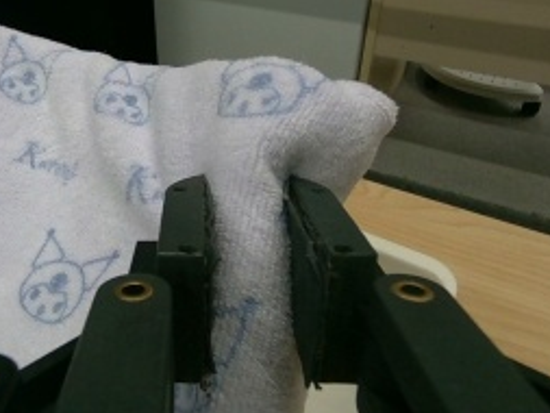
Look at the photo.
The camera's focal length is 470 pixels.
Give the depth of point (227,277) relative to the camera.
A: 9cm B: 5cm
Answer: A: 9cm
Please tell me whether point (229,403) or point (131,205) is farther from the camera.
A: point (229,403) B: point (131,205)
Answer: B: point (131,205)
How far away does point (75,179) sit from the point where this was shot?
A: 12cm B: 22cm C: 40cm
Answer: A: 12cm
How far off is point (331,309) from whoever took this picture?
A: 16cm B: 8cm C: 2cm D: 4cm
Answer: B: 8cm
Estimate the real-world distance between point (75,179) and point (227,277).
A: 3cm B: 13cm C: 1cm D: 6cm
Answer: D: 6cm
